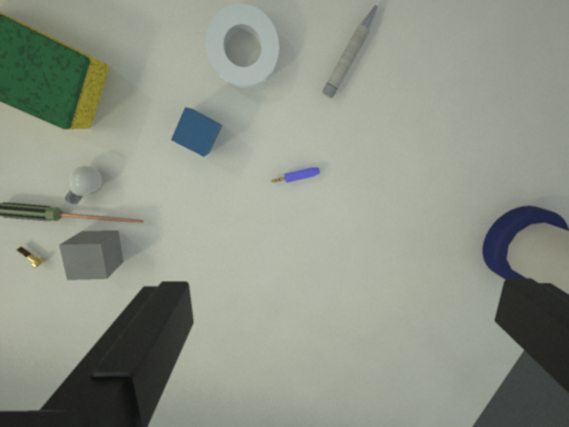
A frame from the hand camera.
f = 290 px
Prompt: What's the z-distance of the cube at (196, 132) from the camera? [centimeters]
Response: 25.2 cm.

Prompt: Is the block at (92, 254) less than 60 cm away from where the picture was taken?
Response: Yes.

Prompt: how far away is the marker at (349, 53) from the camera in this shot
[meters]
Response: 0.262 m.

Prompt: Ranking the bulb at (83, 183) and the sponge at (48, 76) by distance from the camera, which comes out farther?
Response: The bulb.

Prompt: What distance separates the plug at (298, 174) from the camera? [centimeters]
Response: 29.2 cm.

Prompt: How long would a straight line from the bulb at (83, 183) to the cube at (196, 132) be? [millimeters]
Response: 113 mm.

